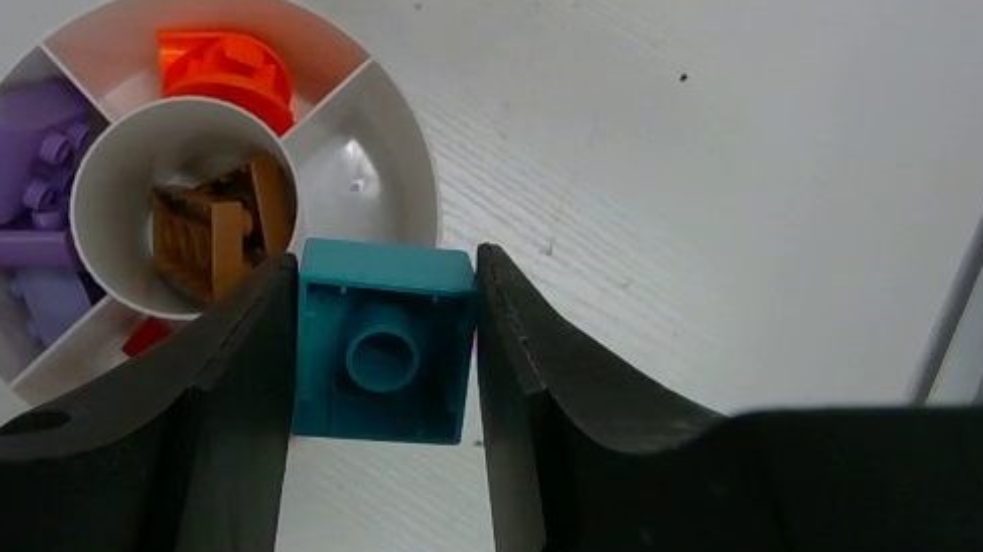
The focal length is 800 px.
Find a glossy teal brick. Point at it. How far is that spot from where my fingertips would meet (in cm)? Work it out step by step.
Where the fingertips would meet: pixel (388, 268), depth ≈ 14.9 cm
Glossy teal brick: pixel (383, 311), depth ≈ 13.9 cm
Forward = object depth - fingertip depth = 13.9 - 14.9 = -1.0 cm
Right of the fingertips ≈ -0.1 cm
Down from the fingertips ≈ 0.6 cm
Distance = sqrt(forward^2 + right^2 + down^2) = sqrt((-1.0)^2 + (-0.1)^2 + 0.6^2) = 1.2 cm
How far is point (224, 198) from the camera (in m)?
0.250
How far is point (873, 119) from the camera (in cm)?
38.3
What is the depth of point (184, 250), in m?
0.268
